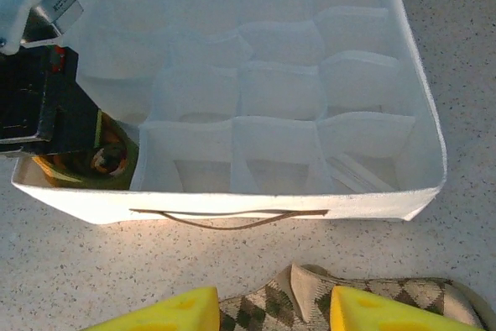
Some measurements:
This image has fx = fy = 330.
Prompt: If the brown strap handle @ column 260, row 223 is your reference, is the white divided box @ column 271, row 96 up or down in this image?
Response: up

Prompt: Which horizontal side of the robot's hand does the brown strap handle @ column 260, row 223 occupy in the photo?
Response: left

